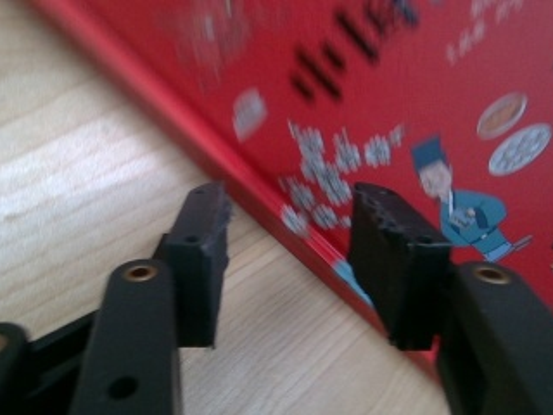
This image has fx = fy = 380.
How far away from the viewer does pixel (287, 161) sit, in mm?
129
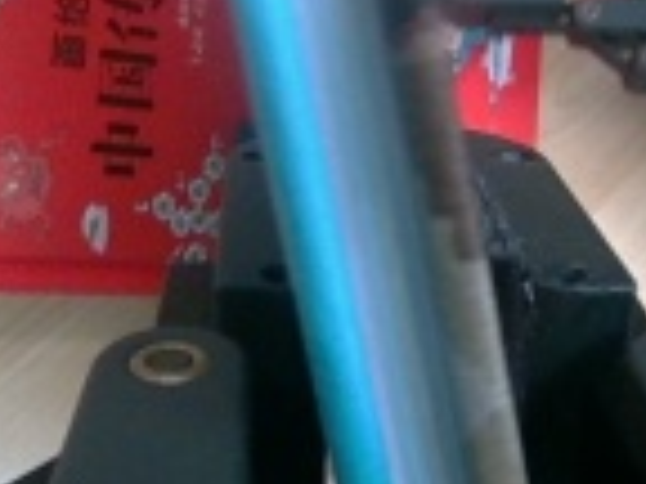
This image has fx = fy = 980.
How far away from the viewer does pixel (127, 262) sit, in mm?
268
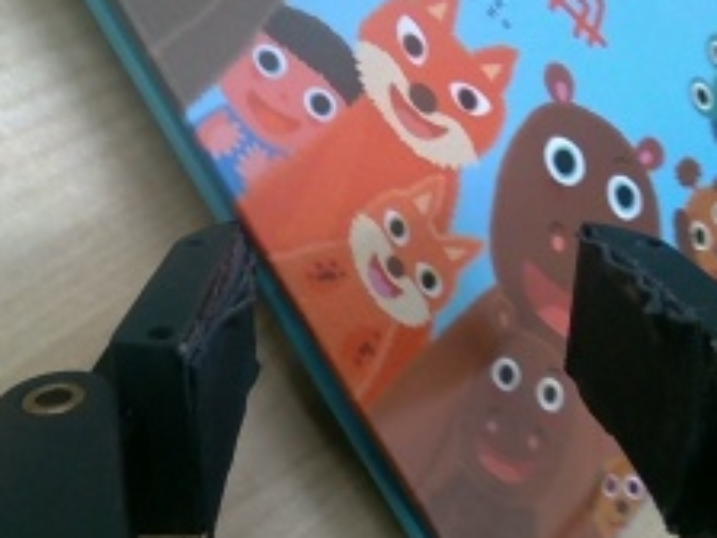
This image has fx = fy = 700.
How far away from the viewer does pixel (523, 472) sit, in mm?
110
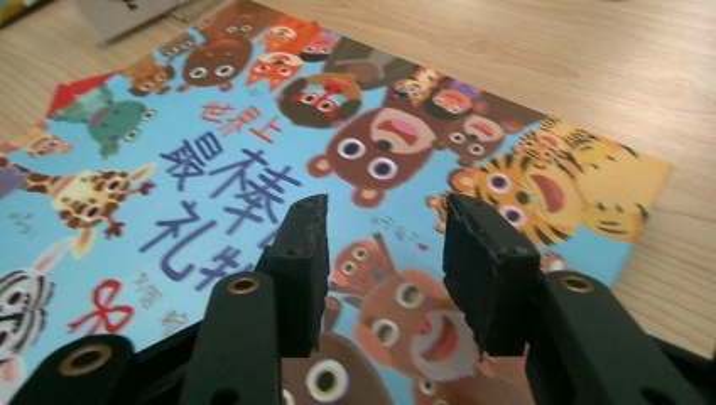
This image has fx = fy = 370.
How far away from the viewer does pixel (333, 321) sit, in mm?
121
